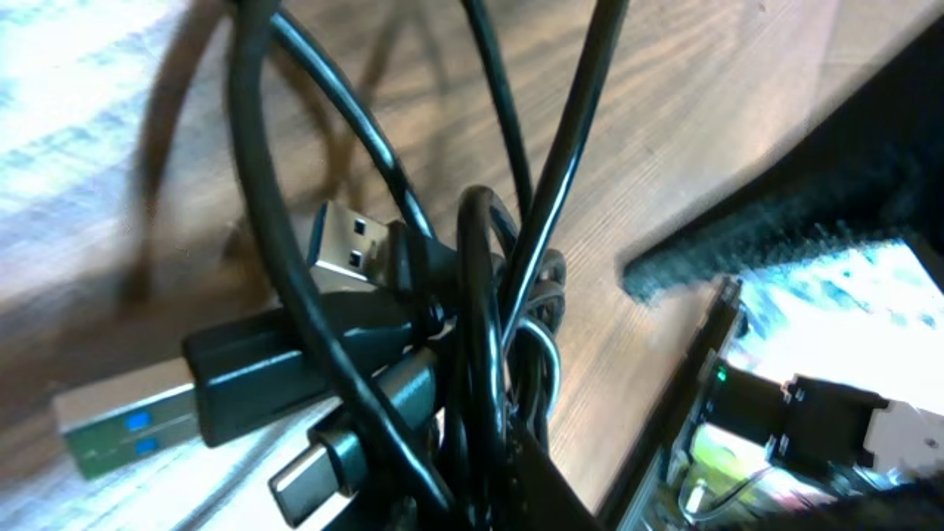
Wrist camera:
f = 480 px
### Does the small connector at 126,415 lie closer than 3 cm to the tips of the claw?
nope

